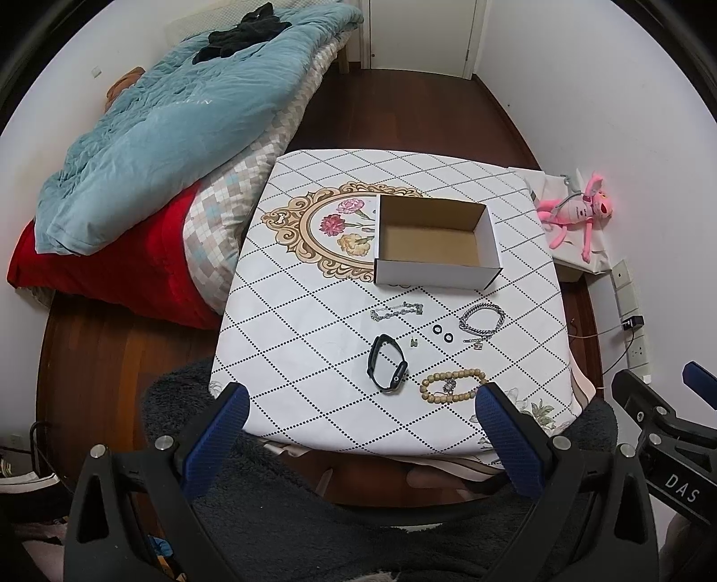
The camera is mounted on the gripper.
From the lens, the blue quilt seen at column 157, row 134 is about 357 mm away.
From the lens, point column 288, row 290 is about 418 mm away.
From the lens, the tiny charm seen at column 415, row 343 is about 382 mm away.
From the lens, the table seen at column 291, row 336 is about 390 mm away.
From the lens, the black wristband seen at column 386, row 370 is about 370 mm away.
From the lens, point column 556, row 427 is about 321 mm away.
